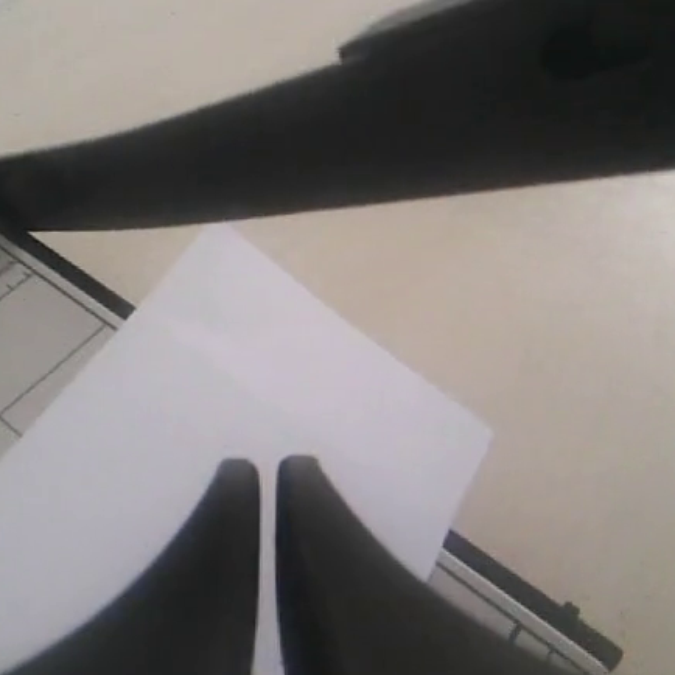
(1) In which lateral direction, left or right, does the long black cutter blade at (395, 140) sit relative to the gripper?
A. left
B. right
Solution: B
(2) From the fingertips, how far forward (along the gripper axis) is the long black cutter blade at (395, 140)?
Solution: 1.0 in
